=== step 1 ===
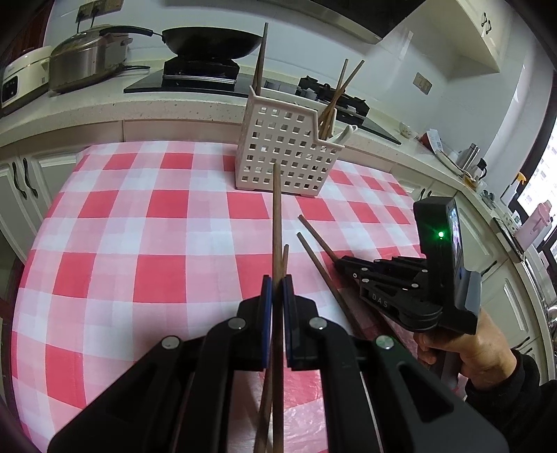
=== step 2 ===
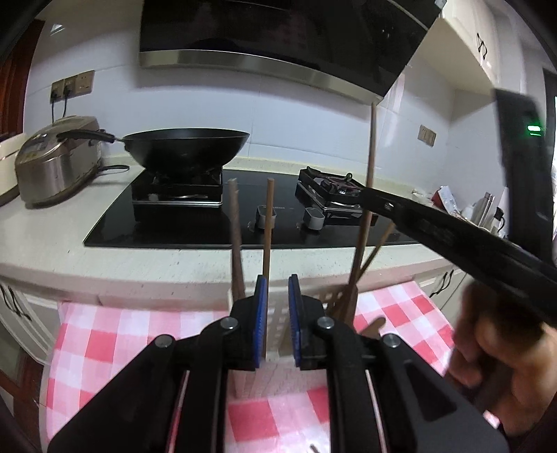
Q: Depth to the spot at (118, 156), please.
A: 62 centimeters
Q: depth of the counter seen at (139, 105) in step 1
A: 28 centimeters
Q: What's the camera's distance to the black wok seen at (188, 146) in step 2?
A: 34 centimeters
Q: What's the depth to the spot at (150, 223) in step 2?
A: 35 centimeters
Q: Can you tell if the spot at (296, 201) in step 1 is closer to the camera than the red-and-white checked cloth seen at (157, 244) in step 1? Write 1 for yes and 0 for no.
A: 0
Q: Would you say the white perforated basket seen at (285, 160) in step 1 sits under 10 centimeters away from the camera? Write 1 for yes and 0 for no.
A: 0
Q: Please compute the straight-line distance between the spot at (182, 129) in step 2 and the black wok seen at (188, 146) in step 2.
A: 28 centimeters
